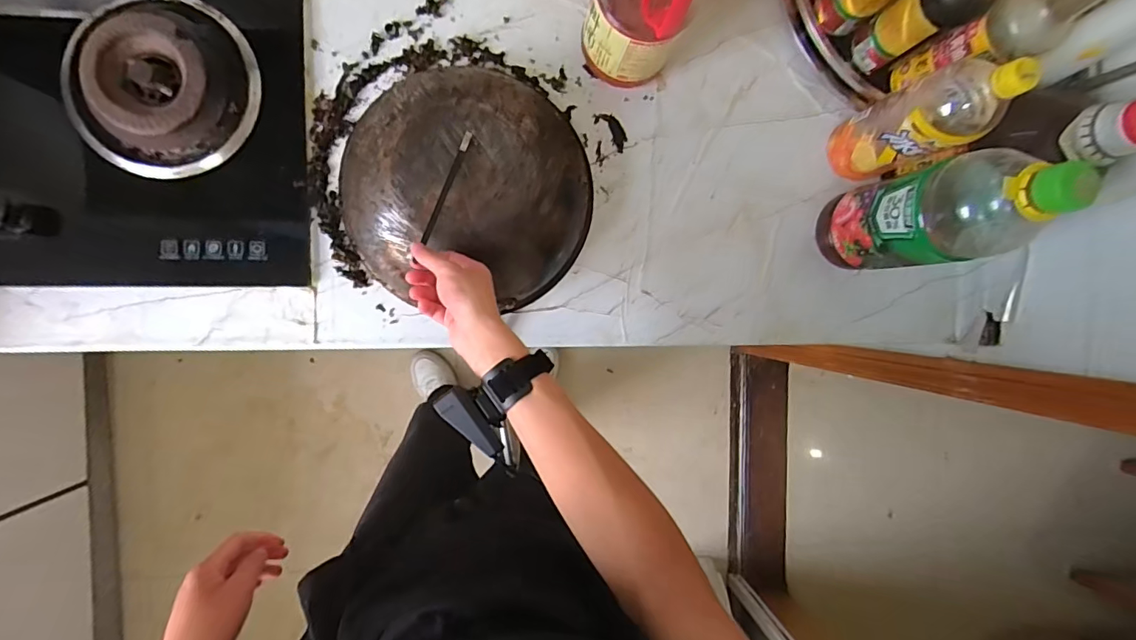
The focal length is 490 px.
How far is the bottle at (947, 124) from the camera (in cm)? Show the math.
Edge pixels: (831, 168), (1040, 64)
Actual size ~ 26.2 cm
Size in pixels = sqrt((1040 - 831)**2 + (168 - 64)**2) = 233 px
Depth = focal length * actual size / size in pixels = 490 * 26.2 / 233 = 55.1 cm
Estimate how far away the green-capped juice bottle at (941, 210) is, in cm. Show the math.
Edge pixels: (815, 236), (1102, 179)
Actual size ~ 31.1 cm
Size in pixels = sqrt((1102 - 815)**2 + (236 - 179)**2) = 293 px
Depth = focal length * actual size / size in pixels = 490 * 31.1 / 293 = 52.0 cm
